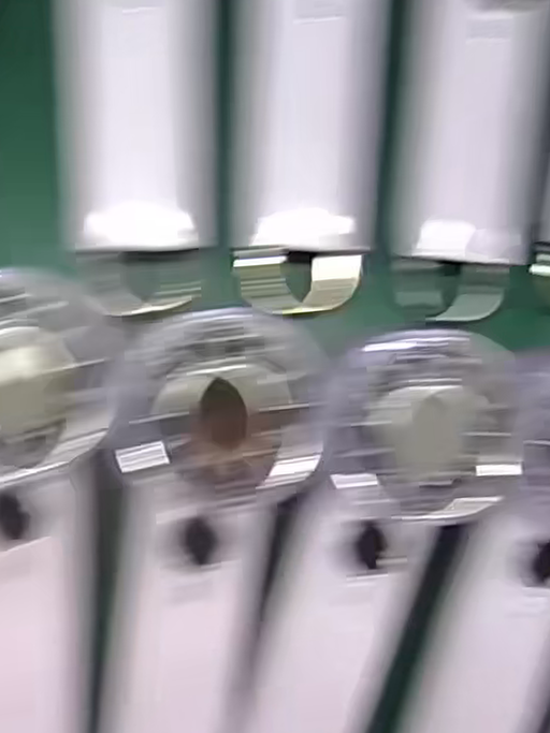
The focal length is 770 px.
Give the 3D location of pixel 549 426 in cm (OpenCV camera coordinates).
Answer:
(8.9, 2.0, 25.2)

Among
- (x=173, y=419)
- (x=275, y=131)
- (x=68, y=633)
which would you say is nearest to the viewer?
(x=173, y=419)

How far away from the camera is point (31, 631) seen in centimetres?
25.1

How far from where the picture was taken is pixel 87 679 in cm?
25.7

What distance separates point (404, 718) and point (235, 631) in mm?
75

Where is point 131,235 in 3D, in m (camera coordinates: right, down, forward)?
(-0.052, -0.047, 0.279)

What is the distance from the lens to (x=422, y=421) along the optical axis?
240 millimetres

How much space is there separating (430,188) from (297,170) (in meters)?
0.05

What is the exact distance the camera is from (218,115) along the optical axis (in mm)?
283

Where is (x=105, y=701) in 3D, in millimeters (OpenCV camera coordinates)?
(-58, 116, 258)

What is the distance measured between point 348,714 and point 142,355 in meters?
0.15

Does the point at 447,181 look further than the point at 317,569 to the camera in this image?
Yes

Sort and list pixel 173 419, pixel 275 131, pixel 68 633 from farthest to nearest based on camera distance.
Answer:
pixel 275 131 → pixel 68 633 → pixel 173 419

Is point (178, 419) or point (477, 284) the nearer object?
point (178, 419)

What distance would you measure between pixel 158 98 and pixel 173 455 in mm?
132

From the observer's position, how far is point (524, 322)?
0.30 meters

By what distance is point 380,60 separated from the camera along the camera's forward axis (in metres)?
0.28

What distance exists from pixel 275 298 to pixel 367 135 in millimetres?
69

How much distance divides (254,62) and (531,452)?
16.7 cm

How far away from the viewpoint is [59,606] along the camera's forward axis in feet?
0.83

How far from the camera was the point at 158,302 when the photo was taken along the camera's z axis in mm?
276

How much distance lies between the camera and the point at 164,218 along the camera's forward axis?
282 mm
